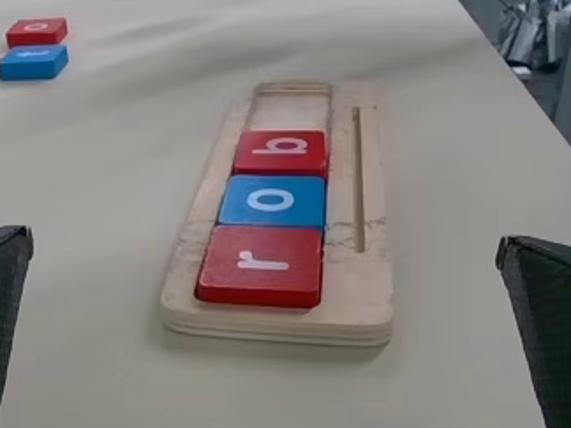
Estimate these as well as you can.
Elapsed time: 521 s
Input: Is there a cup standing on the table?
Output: No, there isn't one.
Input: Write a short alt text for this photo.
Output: Red and blue letter tiles sit in a wooden holder on a pale table, with two more tiles off to the side.
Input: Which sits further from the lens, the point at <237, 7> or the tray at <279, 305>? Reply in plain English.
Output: The point at <237, 7> is farther.
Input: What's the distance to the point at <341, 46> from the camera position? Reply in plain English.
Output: Maybe 36.2 centimeters.
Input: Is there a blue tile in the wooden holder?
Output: Yes, a blue tile sits between two red ones in the holder.
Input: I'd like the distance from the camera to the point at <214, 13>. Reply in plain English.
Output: The point at <214, 13> sits about 42.3 centimeters away.
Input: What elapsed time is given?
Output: 521 s
